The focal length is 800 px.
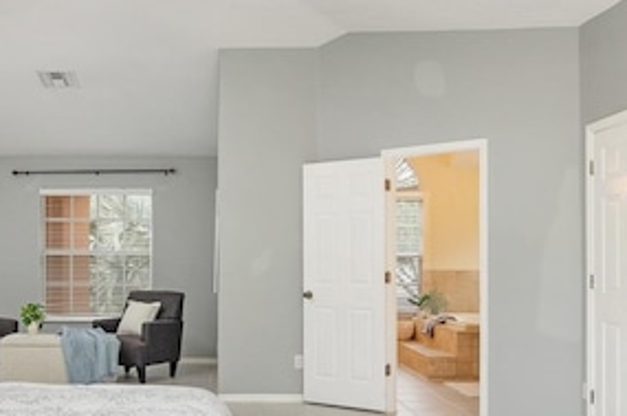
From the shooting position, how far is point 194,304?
9.63m

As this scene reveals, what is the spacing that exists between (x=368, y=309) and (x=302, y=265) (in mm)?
733

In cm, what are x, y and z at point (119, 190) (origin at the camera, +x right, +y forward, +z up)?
(-240, 984, 20)

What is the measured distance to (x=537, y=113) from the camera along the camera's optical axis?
5710 mm

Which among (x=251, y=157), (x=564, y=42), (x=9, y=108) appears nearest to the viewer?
(x=564, y=42)

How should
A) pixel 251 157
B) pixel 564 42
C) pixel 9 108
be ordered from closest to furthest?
pixel 564 42, pixel 251 157, pixel 9 108

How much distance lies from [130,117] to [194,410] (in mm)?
6080

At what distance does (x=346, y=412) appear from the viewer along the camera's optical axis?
20.2 feet

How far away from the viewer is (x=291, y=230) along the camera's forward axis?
6717 millimetres

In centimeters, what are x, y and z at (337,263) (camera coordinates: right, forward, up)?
(19, 644, -45)

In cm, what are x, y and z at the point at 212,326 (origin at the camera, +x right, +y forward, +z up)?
(-123, 957, -145)

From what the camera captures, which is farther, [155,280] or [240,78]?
[155,280]

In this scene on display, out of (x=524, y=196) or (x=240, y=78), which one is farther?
(x=240, y=78)

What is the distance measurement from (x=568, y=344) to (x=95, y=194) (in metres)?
6.41

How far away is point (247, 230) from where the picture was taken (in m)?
6.72

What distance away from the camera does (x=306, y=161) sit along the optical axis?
22.1 feet

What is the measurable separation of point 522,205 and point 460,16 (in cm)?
140

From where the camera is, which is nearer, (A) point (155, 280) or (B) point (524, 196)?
(B) point (524, 196)

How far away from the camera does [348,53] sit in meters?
6.54

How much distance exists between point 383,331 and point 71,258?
5115mm

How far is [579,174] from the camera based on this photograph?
5485mm

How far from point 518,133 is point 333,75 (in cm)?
165

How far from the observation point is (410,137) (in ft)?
20.5
